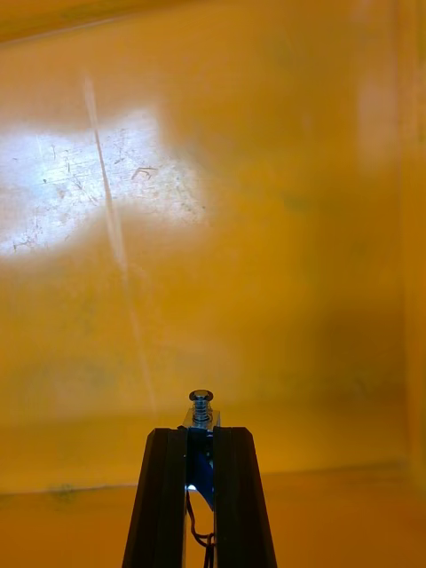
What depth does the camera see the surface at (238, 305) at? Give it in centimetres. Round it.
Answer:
20 centimetres.
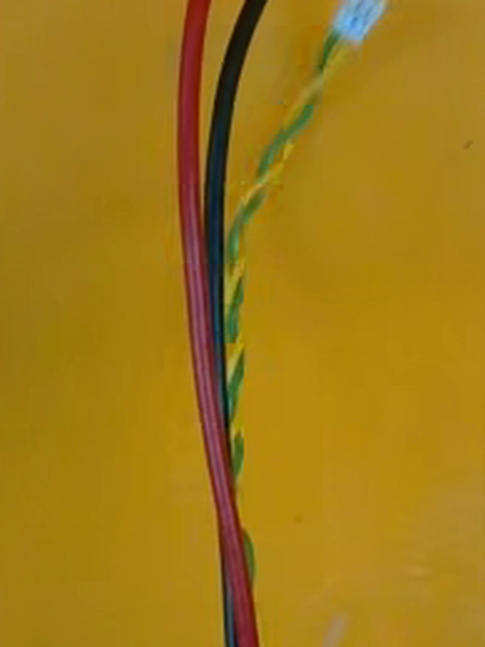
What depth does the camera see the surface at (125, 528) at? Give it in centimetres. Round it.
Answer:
15 centimetres.
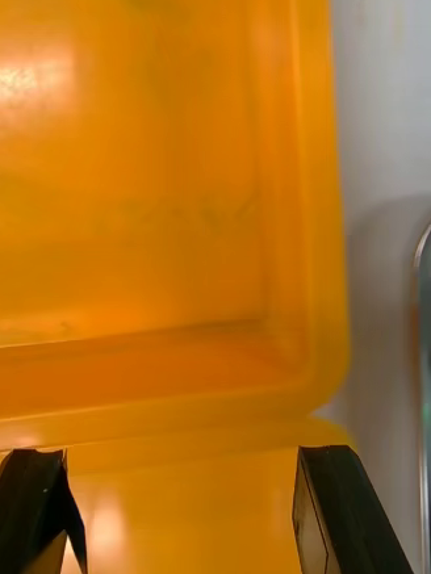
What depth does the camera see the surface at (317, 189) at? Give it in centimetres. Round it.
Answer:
20 centimetres.
